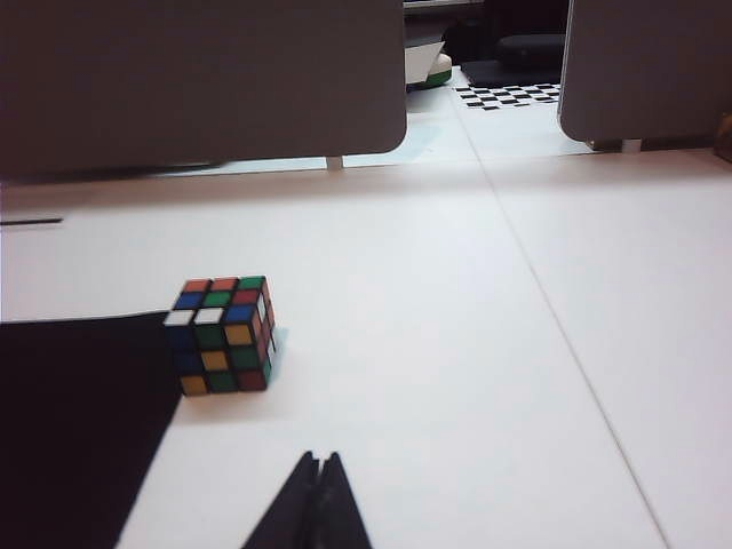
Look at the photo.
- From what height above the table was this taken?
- The camera is at 244mm.
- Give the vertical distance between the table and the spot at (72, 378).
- It's 0mm up.
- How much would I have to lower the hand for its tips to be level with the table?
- The tips are 164mm up.
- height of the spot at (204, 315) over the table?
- It's 58mm up.
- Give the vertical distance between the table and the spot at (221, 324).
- It's 57mm up.
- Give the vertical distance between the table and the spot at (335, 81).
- It's 119mm up.
